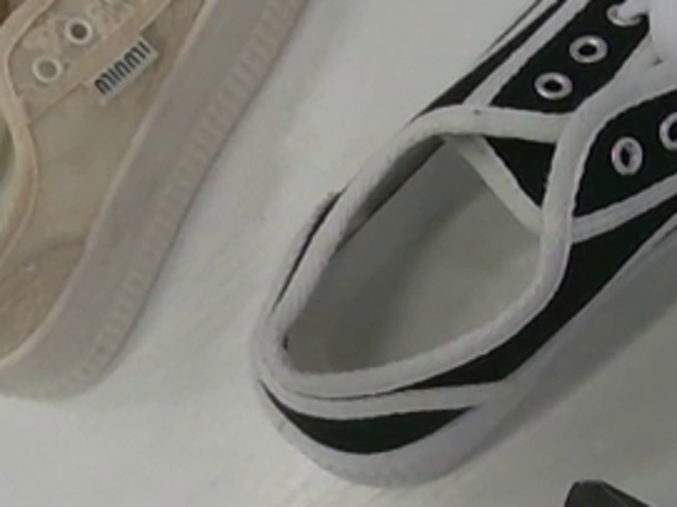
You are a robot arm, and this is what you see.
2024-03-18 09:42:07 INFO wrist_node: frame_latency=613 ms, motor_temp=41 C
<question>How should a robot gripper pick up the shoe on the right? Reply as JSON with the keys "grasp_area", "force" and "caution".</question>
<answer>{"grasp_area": "the heel wall, with one finger inside the opening and one outside", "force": "gentle but firm", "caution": "avoid catching the lace or crushing the soft upper"}</answer>
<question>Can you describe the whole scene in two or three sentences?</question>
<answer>Two low-cut shoes with metal eyelets rest on a pale, smooth surface. One is beige with a small label on its side, and the other is black with white trim. A dark object pokes into view at the bottom right corner.</answer>
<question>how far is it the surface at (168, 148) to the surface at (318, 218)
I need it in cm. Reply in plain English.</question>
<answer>About 8.3 centimetres, straight-line.</answer>
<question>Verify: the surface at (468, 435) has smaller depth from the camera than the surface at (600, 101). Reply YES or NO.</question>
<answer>NO</answer>
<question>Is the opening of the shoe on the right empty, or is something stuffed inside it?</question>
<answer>The visible part of the opening is empty.</answer>
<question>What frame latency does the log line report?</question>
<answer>The log line reports a frame latency of 613 ms.</answer>
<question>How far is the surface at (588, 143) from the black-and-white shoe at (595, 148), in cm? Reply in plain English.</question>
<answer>Straight line: 0.6 centimetres.</answer>
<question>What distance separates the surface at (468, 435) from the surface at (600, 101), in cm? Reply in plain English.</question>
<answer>They're about 10.6 centimetres apart.</answer>
